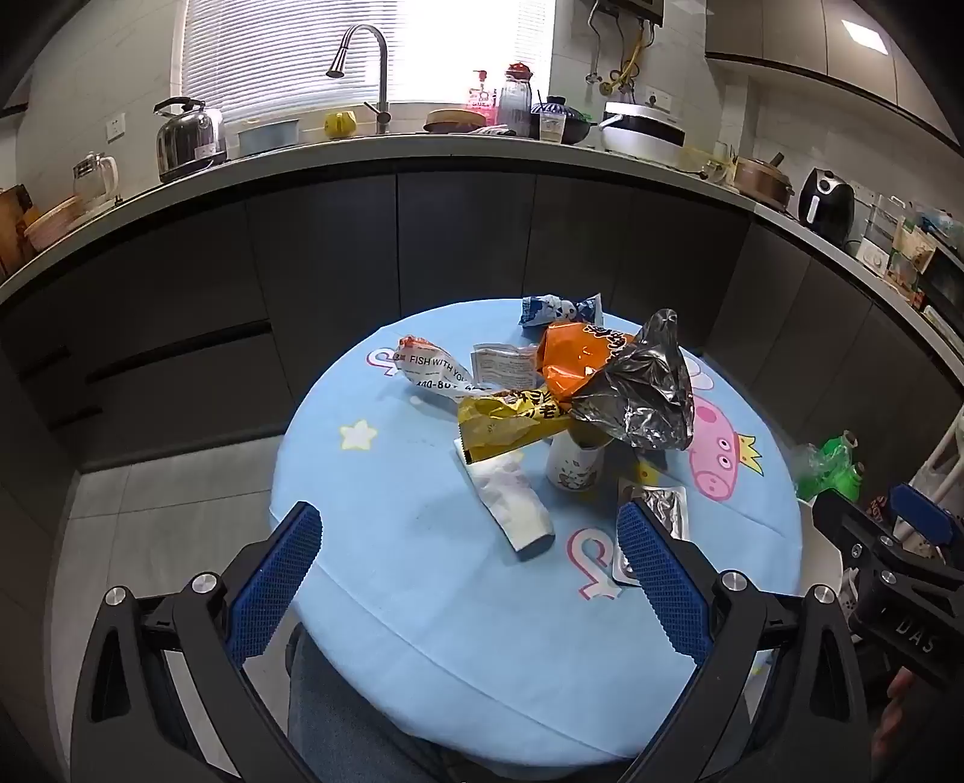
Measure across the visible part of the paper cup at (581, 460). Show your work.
Real size ≈ 4.5 cm
Endpoints: (549, 451), (602, 467)
Size in pixels = √((602 - 549)² + (467 - 451)²) = 55 px
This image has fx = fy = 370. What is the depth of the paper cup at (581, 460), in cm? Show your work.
Depth = focal length · real size / size in pixels = 370 · 4.5 / 55 = 30.3 cm
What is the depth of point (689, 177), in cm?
85.7
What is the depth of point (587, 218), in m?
0.886
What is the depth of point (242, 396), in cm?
90.1
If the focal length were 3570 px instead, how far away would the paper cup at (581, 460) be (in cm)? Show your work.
Depth = focal length · real size / size in pixels = 3570 · 4.5 / 55 = 292.1 cm
